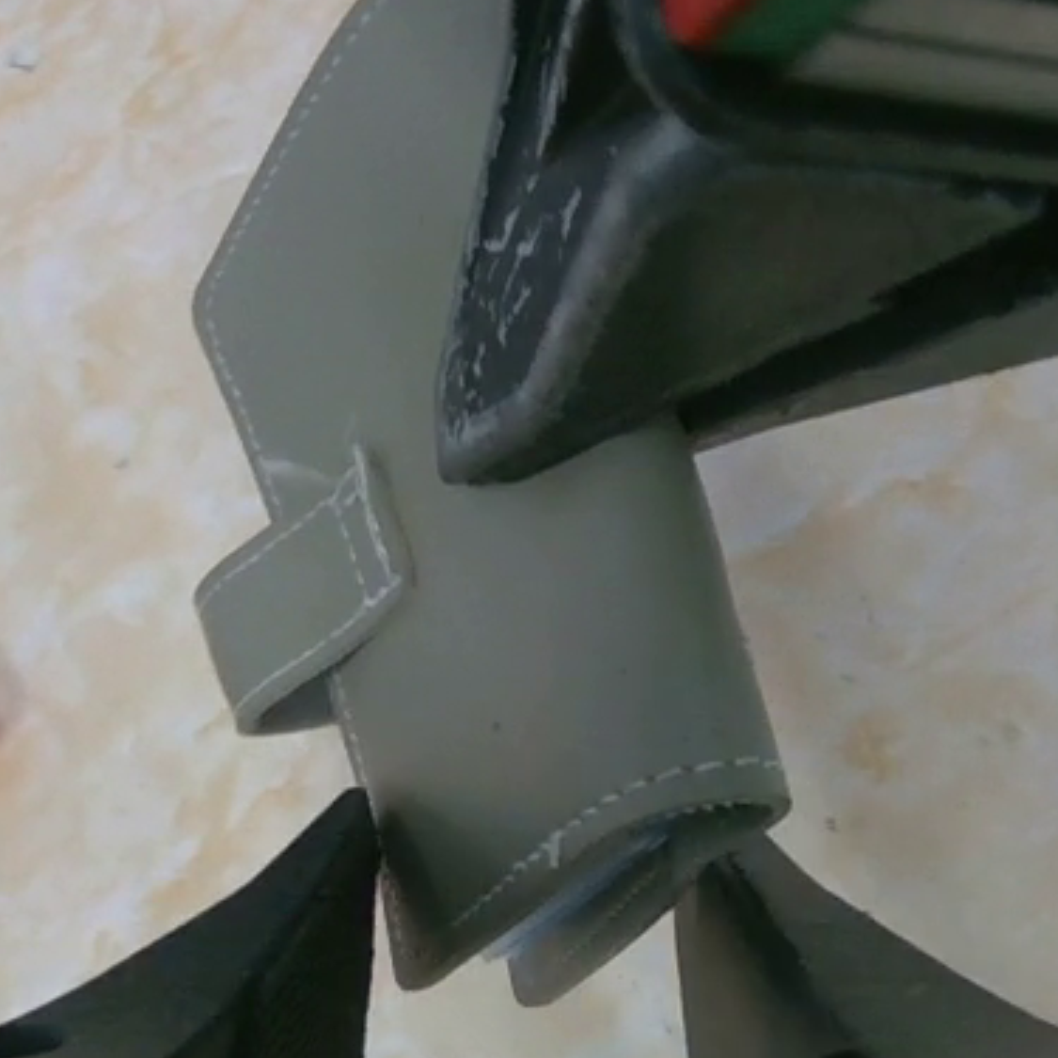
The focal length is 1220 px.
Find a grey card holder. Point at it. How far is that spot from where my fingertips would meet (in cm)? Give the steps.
Where the fingertips would meet: at (533, 813), depth ≈ 14.9 cm
Grey card holder: at (492, 624), depth ≈ 12.8 cm
Forward = object depth - fingertip depth = 12.8 - 14.9 = -2.1 cm
Right of the fingertips ≈ -0.4 cm
Down from the fingertips ≈ -2.2 cm
Distance = √(forward² + right² + down²) = √((-2.1)² + (-0.4)² + (-2.2)²) = 3.1 cm
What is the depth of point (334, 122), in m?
0.14
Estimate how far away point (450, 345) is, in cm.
12.5
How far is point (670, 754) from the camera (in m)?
0.11
